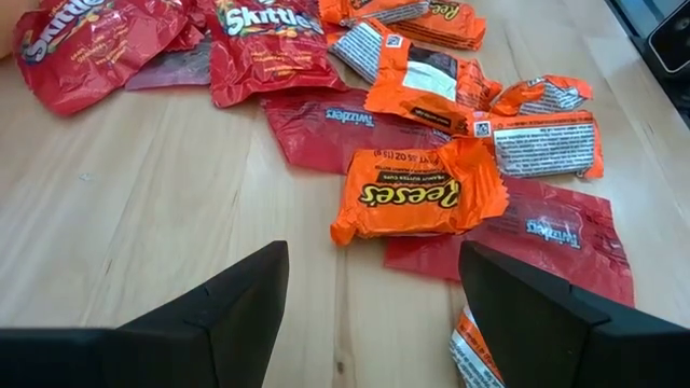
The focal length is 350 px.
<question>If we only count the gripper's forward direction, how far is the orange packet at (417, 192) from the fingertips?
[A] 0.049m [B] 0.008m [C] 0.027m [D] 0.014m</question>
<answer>[A] 0.049m</answer>
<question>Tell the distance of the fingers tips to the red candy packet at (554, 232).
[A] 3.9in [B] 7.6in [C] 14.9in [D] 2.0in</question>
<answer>[A] 3.9in</answer>
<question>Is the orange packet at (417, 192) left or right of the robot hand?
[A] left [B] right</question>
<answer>[B] right</answer>
